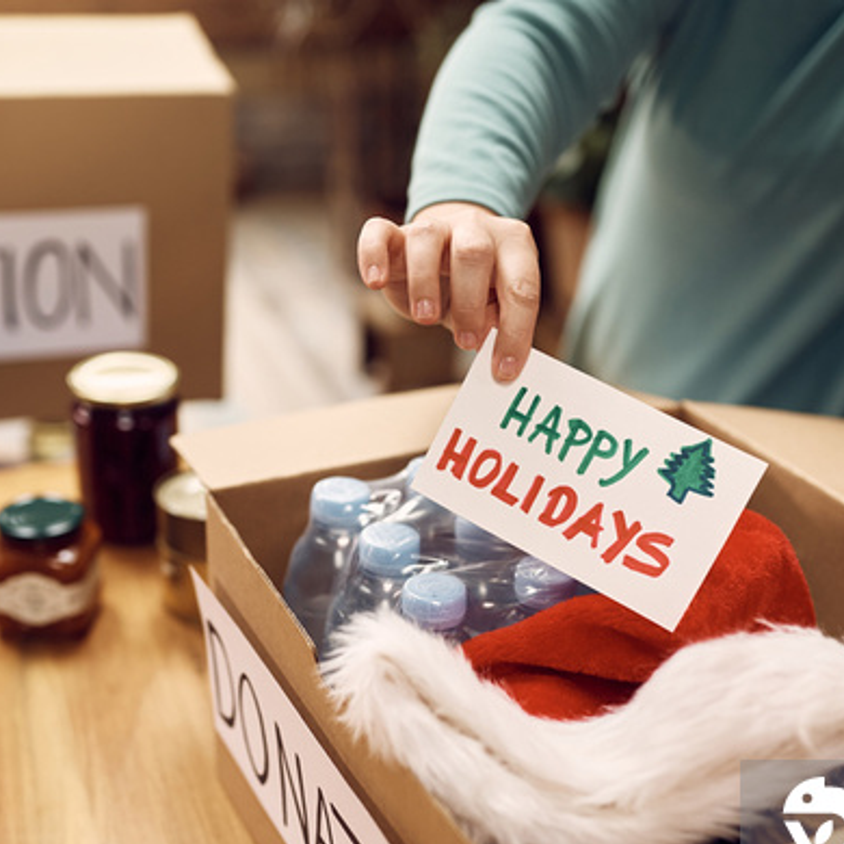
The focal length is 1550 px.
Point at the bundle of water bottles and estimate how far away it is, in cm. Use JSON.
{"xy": [407, 563], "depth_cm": 78.7}
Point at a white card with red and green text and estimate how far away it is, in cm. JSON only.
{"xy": [591, 483], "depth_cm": 75.9}
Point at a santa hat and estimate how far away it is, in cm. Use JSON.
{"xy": [633, 739], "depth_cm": 68.0}
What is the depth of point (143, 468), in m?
1.118
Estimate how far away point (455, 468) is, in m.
0.795
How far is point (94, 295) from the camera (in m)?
1.343
